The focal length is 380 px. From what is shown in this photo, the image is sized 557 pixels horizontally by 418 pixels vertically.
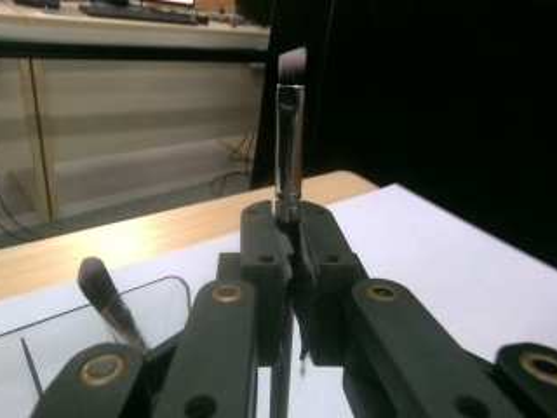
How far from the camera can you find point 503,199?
1.007m

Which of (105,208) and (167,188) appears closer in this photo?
(105,208)

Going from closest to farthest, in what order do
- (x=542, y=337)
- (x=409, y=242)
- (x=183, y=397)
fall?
(x=183, y=397) → (x=542, y=337) → (x=409, y=242)

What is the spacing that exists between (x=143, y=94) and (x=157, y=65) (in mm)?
125

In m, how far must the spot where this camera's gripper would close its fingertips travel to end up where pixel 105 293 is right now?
0.112

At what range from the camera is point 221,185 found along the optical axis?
1920 millimetres

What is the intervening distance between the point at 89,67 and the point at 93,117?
0.587 ft

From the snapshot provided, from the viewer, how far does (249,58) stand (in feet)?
3.969

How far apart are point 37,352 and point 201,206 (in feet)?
1.161

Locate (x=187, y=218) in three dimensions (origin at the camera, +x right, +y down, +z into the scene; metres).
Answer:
(-0.120, 0.012, 0.485)

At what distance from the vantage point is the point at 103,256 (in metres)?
0.391

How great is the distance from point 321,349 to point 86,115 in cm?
146.4

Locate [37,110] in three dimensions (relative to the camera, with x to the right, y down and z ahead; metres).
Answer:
(-0.794, -0.324, 1.177)

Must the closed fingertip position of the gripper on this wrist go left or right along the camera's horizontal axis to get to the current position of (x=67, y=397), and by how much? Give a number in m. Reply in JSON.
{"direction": "left", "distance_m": 0.029}

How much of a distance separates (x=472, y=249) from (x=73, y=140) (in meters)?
1.319

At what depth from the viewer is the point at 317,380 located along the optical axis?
0.979ft

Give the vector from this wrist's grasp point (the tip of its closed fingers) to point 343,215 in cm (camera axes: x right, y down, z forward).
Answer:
(8.9, 0.1, 42.0)

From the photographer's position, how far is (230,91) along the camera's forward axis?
1.716m

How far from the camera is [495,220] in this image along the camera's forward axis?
1035mm

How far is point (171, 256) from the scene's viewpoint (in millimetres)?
385

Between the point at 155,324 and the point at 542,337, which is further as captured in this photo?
the point at 542,337

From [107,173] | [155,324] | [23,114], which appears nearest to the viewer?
[155,324]

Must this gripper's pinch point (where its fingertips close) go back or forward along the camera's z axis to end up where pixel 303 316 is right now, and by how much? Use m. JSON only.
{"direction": "back", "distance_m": 0.029}

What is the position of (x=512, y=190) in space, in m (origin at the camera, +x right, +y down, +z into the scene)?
(0.580, -0.045, 0.986)

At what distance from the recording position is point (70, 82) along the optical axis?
4.003 feet

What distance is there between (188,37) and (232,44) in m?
0.197

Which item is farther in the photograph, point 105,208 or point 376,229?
point 105,208
